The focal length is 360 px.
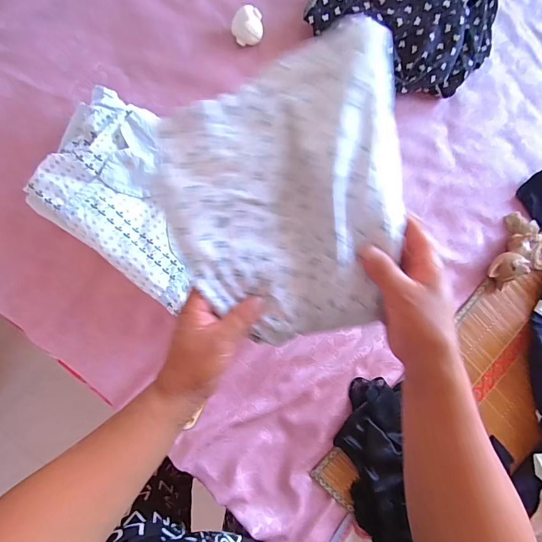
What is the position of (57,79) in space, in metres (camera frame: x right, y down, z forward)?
(-0.288, -0.252, 0.528)

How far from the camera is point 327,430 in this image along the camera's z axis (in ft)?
1.80

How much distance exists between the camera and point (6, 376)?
1.06 m

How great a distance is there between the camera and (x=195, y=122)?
0.30 m

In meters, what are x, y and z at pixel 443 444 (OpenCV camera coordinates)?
(0.142, 0.144, 0.273)

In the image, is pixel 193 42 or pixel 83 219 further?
pixel 193 42

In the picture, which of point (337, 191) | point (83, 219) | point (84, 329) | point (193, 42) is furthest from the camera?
point (193, 42)

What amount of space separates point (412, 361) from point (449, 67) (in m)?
0.51

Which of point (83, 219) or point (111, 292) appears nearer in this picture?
point (83, 219)

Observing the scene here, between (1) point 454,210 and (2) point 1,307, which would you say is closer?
(2) point 1,307

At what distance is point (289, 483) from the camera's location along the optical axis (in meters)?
0.54

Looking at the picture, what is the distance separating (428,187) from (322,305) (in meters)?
0.40

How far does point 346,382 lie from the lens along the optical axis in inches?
21.85

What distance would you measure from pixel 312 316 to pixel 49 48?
20.30 inches

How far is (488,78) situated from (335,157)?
21.03 inches

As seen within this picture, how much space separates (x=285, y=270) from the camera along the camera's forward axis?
30.8 centimetres

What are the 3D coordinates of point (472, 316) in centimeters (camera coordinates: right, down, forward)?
(34.6, 8.2, 59.5)

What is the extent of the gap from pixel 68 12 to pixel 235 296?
49.1cm

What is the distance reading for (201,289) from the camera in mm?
298

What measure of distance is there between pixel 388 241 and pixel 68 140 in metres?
0.42

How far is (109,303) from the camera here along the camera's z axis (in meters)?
0.53

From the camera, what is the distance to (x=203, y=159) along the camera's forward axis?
30.2cm

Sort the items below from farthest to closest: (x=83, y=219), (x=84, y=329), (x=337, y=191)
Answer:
(x=84, y=329)
(x=83, y=219)
(x=337, y=191)
